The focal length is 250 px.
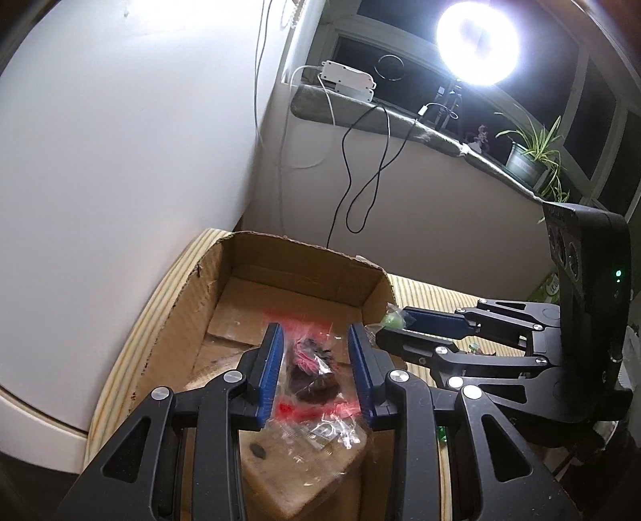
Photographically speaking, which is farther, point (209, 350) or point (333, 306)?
point (333, 306)

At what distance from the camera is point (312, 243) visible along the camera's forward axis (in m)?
0.692

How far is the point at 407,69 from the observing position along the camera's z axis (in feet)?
4.282

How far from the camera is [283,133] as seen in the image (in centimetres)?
50.8

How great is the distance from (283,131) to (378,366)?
554 millimetres

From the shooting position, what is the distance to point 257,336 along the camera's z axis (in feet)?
0.711

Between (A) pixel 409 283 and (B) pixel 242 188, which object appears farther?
(B) pixel 242 188

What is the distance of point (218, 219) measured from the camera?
1.361 feet

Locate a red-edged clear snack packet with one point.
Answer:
(315, 361)

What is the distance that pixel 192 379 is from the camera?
0.552ft

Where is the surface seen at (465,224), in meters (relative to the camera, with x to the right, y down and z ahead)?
(0.428, -0.119, 0.606)

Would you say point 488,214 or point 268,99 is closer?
point 268,99

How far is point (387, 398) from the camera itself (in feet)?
0.235

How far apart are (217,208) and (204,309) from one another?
0.797 ft

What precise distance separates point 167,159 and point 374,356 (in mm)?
244

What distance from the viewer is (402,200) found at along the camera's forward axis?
586 mm

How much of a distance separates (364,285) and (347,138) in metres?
0.397

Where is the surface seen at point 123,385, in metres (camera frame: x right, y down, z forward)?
(-0.165, 0.102, 0.144)

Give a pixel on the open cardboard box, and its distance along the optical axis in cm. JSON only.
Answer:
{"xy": [305, 257], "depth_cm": 24.5}
